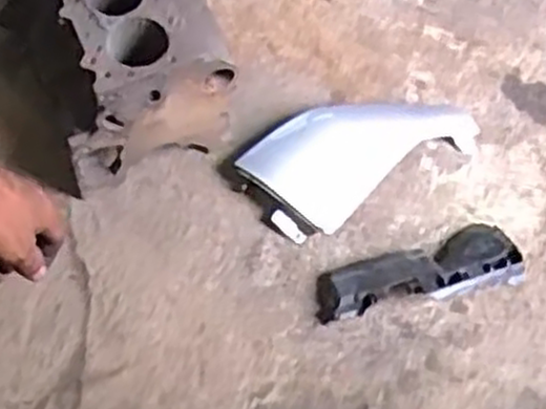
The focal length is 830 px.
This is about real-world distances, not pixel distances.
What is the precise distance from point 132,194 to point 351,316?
44.5cm

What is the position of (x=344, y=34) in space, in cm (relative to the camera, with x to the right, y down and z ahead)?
(14.5, -34.6, 166.6)

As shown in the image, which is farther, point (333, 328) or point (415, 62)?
point (415, 62)

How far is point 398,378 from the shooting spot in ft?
4.50

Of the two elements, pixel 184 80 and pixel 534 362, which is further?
pixel 534 362

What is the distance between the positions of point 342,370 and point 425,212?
325 millimetres

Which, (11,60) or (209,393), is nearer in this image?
(209,393)

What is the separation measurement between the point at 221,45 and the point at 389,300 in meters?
0.51

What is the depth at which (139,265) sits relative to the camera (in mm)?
1458

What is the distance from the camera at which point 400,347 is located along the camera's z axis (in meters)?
1.39

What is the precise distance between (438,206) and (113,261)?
58.6 centimetres

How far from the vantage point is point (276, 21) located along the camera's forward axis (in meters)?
1.65

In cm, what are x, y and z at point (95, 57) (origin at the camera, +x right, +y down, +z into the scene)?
(-27.1, -22.5, 123.9)

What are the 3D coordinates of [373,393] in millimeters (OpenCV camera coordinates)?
(160, 303, 1360)

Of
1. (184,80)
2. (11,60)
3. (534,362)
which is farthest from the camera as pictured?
(11,60)

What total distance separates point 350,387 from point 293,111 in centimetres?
51.0

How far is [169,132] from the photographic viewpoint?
4.444 ft

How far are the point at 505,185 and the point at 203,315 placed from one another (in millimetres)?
596

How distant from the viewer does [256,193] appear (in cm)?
145.8

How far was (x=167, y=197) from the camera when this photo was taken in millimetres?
1491

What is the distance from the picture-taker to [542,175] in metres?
1.55

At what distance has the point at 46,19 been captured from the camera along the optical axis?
62.86 inches

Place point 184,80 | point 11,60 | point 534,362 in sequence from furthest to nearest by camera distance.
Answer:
point 11,60, point 534,362, point 184,80
